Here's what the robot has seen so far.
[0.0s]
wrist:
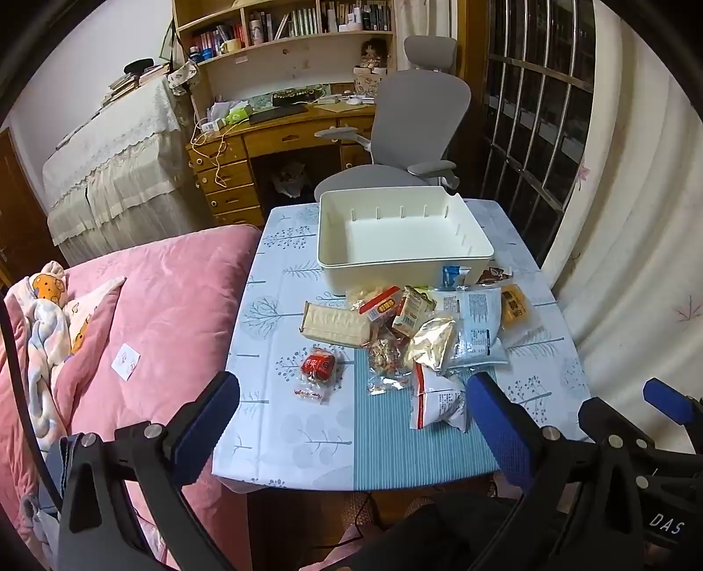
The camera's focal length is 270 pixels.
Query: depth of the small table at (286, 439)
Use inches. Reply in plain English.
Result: Depth: 13.8 in.
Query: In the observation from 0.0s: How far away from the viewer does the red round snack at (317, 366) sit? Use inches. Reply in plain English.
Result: About 15.3 in from the camera.
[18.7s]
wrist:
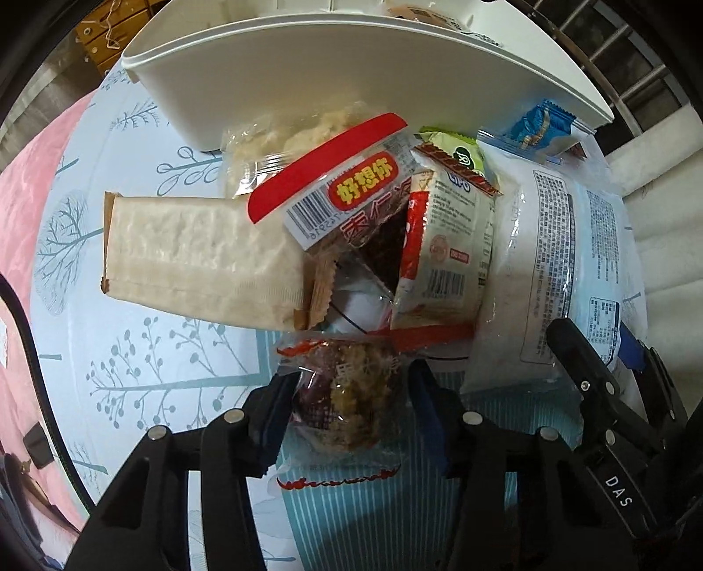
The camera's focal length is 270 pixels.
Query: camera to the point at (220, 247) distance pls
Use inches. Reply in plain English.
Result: 3.5 in, roughly.
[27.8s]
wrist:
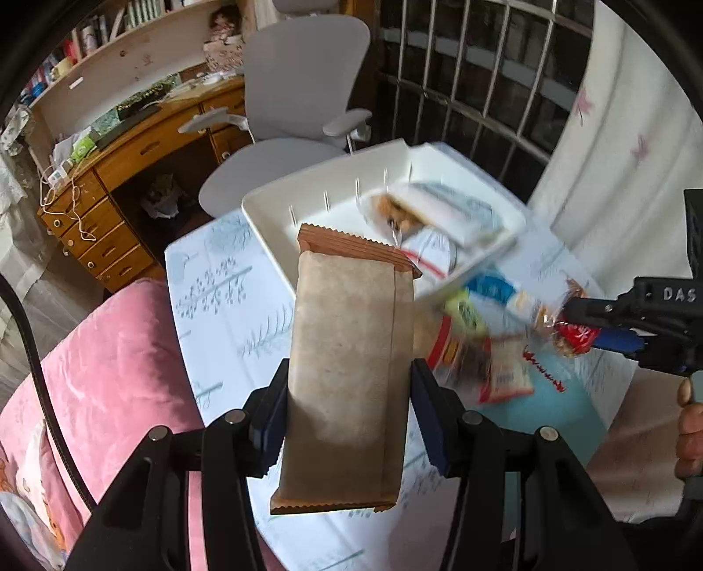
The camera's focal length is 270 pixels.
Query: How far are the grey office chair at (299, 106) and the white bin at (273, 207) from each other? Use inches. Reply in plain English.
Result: 24.9 in or so.
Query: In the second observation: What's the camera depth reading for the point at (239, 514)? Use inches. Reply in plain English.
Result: 1.5 in.
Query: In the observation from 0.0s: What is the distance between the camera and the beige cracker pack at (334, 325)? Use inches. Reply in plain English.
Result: I'd estimate 17.3 in.
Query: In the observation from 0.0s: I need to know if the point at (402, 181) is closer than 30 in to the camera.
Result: nope
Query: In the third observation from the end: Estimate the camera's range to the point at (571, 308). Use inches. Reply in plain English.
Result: About 16.1 in from the camera.
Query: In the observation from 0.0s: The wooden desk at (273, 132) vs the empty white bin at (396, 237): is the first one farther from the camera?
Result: yep
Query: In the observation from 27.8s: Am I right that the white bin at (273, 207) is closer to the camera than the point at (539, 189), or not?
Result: yep
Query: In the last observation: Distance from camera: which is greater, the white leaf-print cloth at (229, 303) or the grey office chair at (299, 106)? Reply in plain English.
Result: That would be the grey office chair.
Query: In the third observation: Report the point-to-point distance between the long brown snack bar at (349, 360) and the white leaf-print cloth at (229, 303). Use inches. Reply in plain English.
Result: Roughly 11.3 in.
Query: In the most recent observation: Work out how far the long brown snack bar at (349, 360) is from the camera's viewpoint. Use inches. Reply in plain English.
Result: It's roughly 4.0 in from the lens.
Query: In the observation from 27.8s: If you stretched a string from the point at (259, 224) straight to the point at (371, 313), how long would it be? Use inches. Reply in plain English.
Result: 11.7 in
